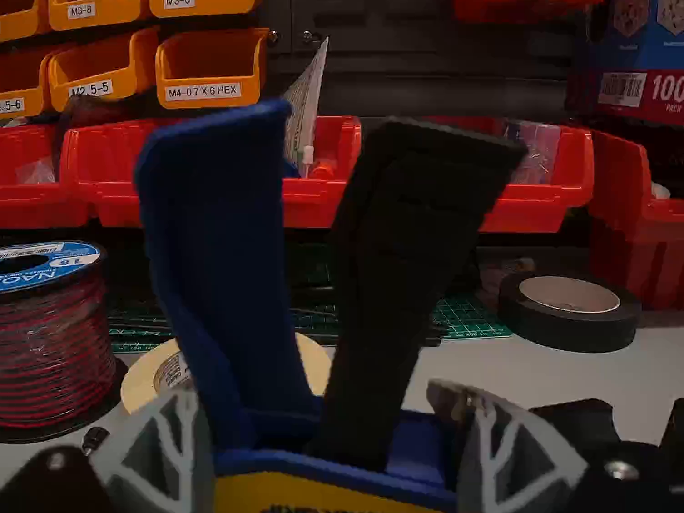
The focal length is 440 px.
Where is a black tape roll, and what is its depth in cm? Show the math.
Pixel: (557, 311)
Endpoints: (498, 302), (637, 323)
Size in pixels = √((637 - 498)² + (323 - 302)²) = 141 px
Physical size ≈ 10.2 cm
Distance from the camera = focal length · physical size / size in pixels = 440 · 10.2 / 141 = 31.8 cm
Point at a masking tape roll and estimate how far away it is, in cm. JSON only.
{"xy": [162, 368], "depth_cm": 24.7}
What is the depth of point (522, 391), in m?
0.267
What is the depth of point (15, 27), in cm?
35.1
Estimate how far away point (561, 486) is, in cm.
7.7
